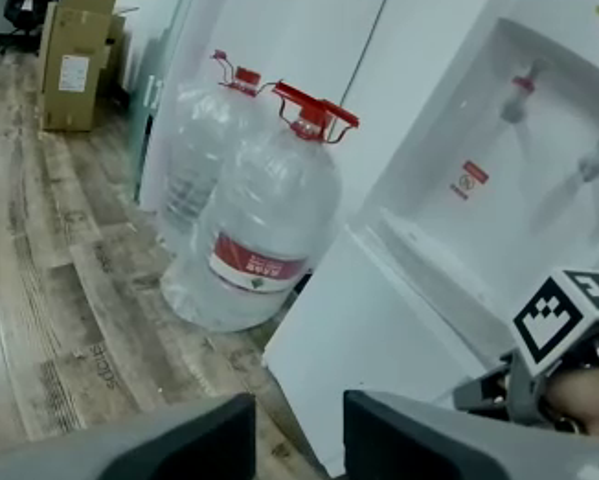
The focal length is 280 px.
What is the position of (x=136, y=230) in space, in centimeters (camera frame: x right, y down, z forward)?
(-49.3, -3.3, 77.5)

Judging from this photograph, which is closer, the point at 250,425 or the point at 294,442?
the point at 250,425

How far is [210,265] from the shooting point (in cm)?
57.0

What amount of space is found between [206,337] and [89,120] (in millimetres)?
1230

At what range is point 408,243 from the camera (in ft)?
1.084

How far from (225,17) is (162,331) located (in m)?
0.811

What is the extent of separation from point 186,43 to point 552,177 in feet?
2.698

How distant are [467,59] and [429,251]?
0.804 ft

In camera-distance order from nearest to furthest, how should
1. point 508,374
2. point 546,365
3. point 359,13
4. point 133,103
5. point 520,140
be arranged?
point 546,365 < point 508,374 < point 520,140 < point 359,13 < point 133,103

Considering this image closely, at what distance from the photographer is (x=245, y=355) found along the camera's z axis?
609 millimetres

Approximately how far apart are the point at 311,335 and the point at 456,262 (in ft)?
0.937

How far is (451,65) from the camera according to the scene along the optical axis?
29.2 centimetres

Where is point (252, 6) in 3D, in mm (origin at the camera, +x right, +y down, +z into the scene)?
(-131, -652, 647)

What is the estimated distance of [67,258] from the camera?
0.582 meters

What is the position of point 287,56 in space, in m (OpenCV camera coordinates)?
(-0.037, -0.554, 0.756)

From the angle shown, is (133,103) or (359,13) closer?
(359,13)

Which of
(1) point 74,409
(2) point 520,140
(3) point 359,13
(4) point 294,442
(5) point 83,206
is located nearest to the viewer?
(2) point 520,140

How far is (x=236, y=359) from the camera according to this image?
59.1 cm

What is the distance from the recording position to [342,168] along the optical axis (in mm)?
704

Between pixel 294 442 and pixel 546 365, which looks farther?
pixel 294 442

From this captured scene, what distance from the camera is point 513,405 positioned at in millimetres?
160

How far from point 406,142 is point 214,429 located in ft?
1.218

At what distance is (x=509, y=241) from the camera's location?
29.7 cm
